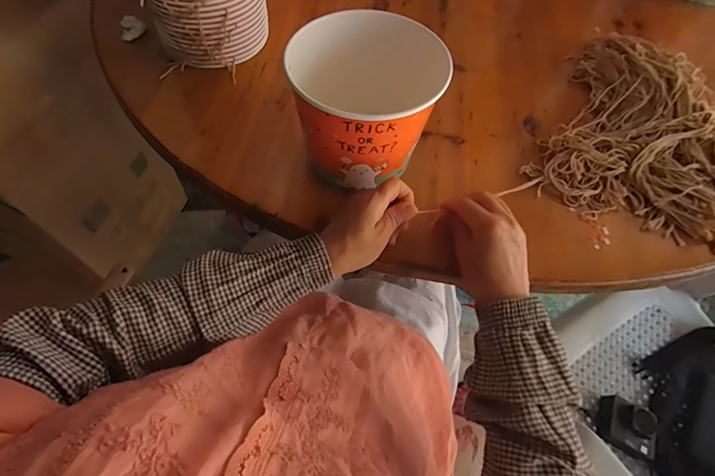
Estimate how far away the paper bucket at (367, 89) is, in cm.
42.7
